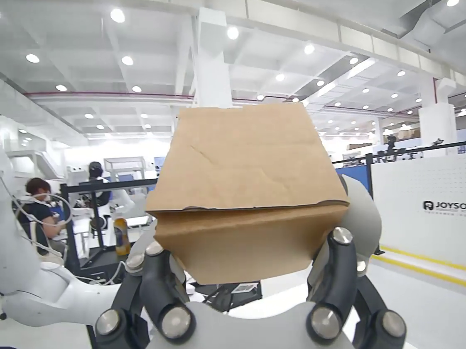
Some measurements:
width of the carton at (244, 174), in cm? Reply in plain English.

Approximately 8.4 centimetres.

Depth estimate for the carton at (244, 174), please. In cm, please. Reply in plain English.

Close to 9.3 centimetres.

